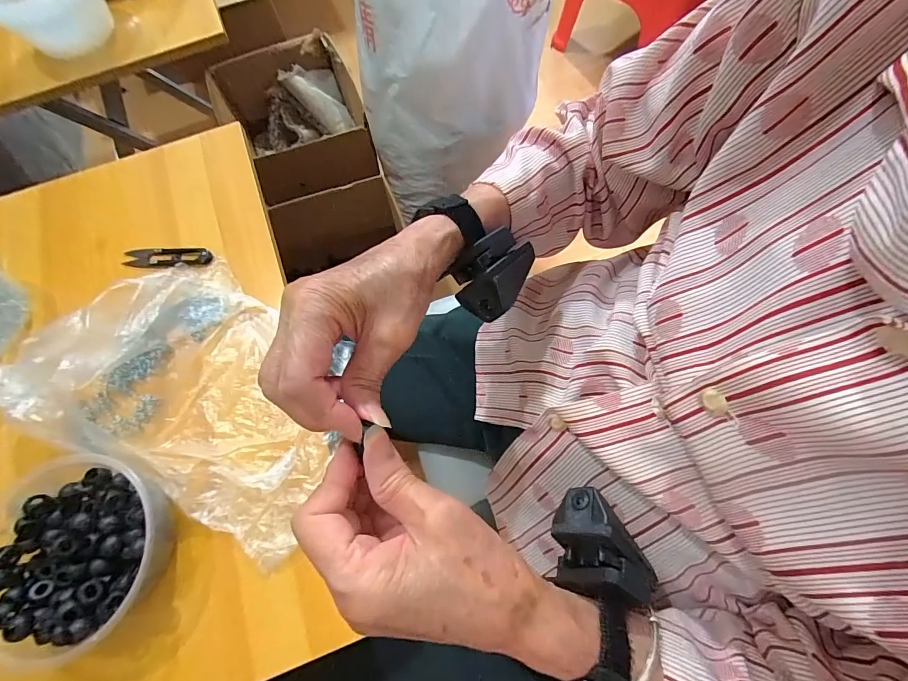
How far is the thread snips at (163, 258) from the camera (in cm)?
45.8
